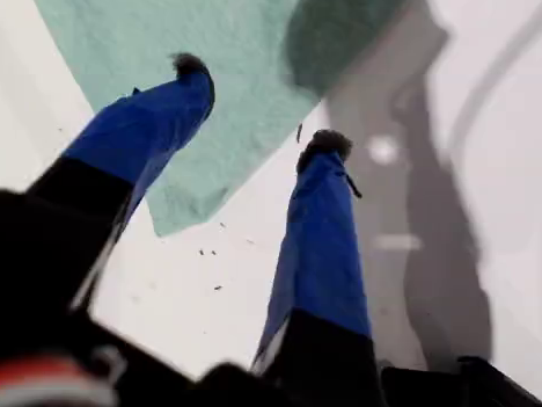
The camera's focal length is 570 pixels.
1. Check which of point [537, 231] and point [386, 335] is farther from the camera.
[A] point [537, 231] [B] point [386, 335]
[B]
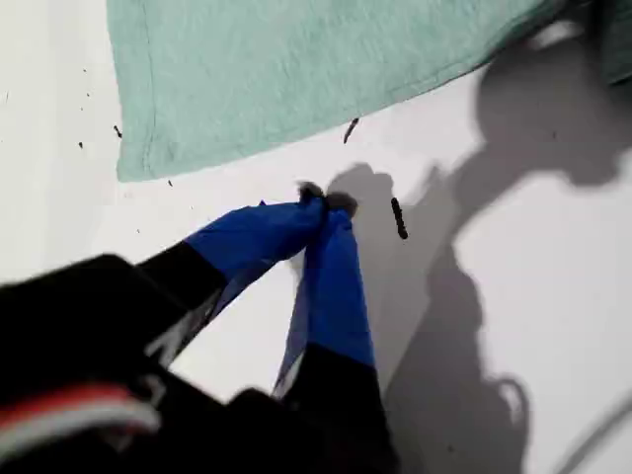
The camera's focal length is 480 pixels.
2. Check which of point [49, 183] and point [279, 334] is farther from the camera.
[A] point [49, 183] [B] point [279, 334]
[A]
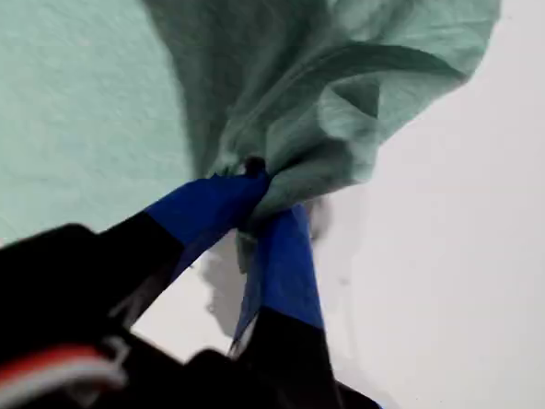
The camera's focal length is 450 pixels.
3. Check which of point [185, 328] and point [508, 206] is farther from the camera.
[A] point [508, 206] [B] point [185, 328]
[B]
